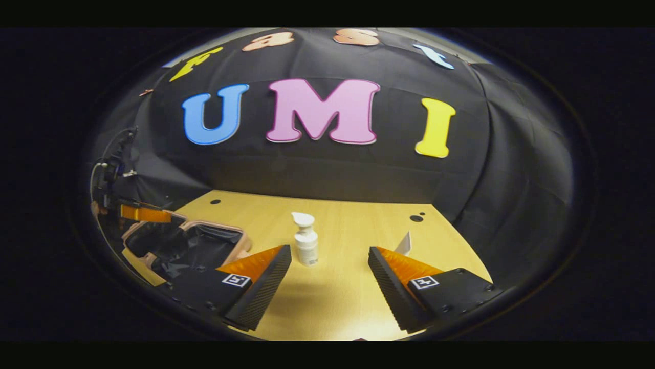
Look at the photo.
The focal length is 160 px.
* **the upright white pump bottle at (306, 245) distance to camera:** 29 cm
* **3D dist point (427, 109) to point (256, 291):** 70 cm
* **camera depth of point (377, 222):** 52 cm
